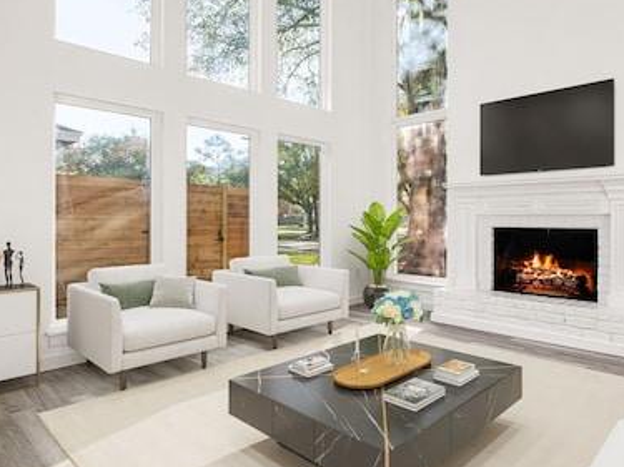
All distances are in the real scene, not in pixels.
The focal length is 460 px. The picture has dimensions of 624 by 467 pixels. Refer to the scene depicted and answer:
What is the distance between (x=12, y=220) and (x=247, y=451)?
2.60 m

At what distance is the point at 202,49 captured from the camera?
15.6 ft

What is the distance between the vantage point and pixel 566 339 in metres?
4.28

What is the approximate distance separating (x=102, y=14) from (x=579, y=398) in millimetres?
4856

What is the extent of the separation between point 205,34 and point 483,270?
4014 millimetres

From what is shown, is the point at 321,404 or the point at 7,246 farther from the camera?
the point at 7,246

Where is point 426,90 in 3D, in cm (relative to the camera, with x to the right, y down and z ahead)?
(150, -187, 598)

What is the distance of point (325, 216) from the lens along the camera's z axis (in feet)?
19.8

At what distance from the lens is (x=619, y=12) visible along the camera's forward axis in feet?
14.4

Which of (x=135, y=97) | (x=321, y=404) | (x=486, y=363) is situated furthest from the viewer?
(x=135, y=97)

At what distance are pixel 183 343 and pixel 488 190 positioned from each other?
3647 mm

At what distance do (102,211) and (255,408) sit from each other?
8.80ft

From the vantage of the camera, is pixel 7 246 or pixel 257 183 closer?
pixel 7 246

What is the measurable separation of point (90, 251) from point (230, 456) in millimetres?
2528

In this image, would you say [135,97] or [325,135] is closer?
[135,97]

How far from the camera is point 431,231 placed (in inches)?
236

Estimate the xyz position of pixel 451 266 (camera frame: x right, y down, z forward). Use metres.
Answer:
(1.67, 0.39, 5.52)

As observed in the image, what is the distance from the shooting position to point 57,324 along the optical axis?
3.77 meters

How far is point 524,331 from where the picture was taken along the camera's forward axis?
14.9 feet

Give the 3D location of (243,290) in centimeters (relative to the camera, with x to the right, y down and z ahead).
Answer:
(-62, 51, 420)

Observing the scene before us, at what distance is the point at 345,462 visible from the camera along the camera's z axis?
182cm

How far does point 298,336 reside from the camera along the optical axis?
454cm

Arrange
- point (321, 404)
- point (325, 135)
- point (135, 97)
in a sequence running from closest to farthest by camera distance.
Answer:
point (321, 404)
point (135, 97)
point (325, 135)
